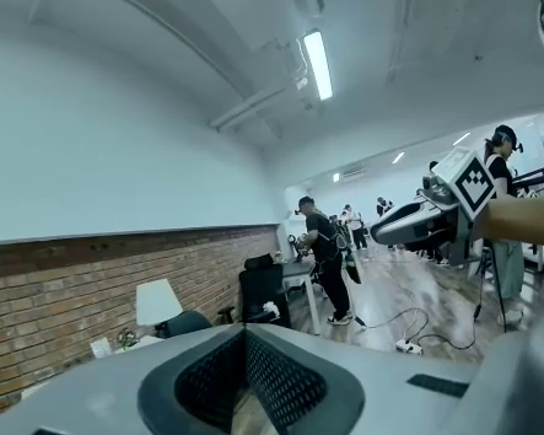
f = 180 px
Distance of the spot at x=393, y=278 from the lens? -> Around 2.770 meters
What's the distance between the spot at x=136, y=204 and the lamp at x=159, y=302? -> Around 0.698 meters
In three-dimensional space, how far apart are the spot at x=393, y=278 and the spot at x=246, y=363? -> Around 3.474 meters
